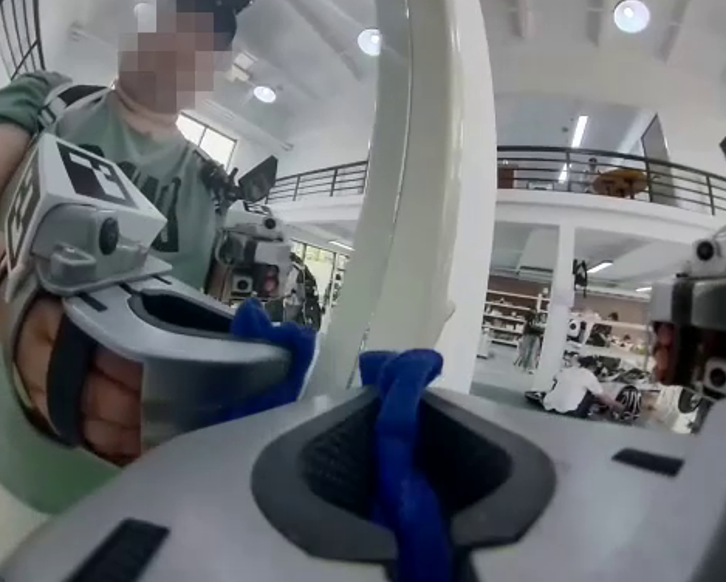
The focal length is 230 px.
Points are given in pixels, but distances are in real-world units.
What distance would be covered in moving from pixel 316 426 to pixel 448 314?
14.2 cm

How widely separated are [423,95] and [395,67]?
0.04 meters

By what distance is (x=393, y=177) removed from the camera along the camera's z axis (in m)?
0.15

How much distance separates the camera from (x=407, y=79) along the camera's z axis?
13.7 cm

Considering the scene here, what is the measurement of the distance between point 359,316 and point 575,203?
4.07 metres

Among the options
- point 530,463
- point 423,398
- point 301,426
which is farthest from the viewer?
point 423,398

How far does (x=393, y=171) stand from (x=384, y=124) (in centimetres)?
4.3

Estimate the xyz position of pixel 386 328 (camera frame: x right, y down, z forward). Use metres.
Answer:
(0.014, 0.024, 0.144)

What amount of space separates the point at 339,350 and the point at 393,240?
0.08 m

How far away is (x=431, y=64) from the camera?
0.12m

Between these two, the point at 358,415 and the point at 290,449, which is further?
the point at 358,415

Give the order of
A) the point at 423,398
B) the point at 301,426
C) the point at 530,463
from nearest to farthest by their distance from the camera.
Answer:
the point at 530,463 < the point at 301,426 < the point at 423,398

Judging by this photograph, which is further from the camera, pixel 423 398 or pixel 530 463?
pixel 423 398

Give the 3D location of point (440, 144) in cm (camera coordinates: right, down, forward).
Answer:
(5.1, -9.9, 13.5)

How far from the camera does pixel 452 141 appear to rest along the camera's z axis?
0.441ft

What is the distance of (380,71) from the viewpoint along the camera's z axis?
148mm

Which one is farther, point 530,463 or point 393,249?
point 393,249

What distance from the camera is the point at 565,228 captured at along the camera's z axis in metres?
2.60

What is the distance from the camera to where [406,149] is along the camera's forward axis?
14.6cm

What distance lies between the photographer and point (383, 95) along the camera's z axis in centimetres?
15.0

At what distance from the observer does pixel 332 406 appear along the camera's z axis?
90mm

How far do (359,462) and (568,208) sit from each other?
410.3cm

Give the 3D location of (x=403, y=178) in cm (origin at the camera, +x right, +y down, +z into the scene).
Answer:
(2.7, -7.8, 14.8)
